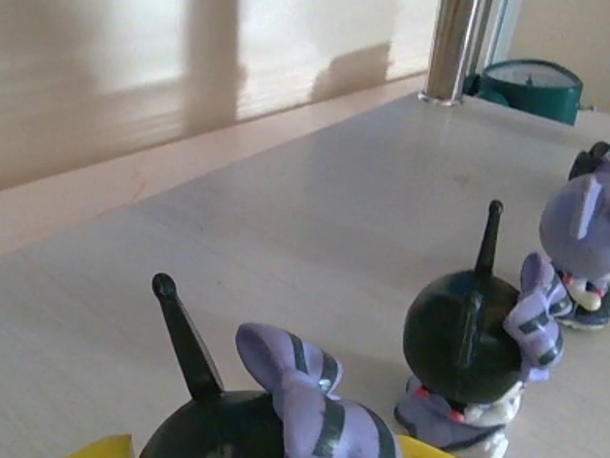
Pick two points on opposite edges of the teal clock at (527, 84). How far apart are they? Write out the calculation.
Real span ≈ 8.0 cm
Endpoints: (483, 71), (579, 99)
Span in pixels = √((579 - 483)² + (99 - 71)²) = 100 px
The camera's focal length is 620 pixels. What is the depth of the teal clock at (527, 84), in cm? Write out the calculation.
Distance = focal length × real span / span in pixels = 620 × 8.0 / 100 = 49.6 cm
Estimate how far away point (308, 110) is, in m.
0.565
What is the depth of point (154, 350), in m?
0.192
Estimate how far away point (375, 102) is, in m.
0.607
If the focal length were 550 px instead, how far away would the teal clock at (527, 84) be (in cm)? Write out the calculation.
Distance = focal length × real span / span in pixels = 550 × 8.0 / 100 = 44.0 cm
